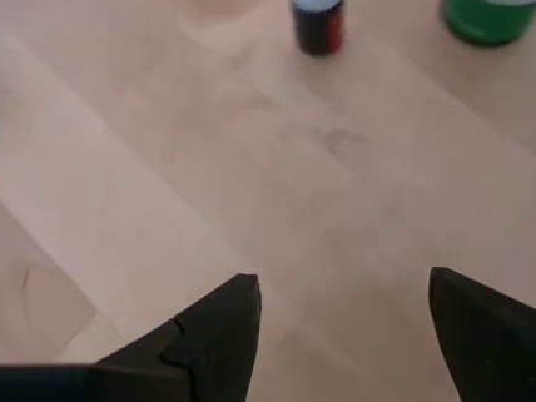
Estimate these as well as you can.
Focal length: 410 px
What's the camera depth reading for the larger green bottle?
(a) 2.8 inches
(b) 5.3 inches
(c) 1.5 inches
(d) 0.8 inches
(b)
Does the hand's line of travel pass the larger green bottle at a distance of 1 inch or less?
(a) No
(b) Yes
(a)
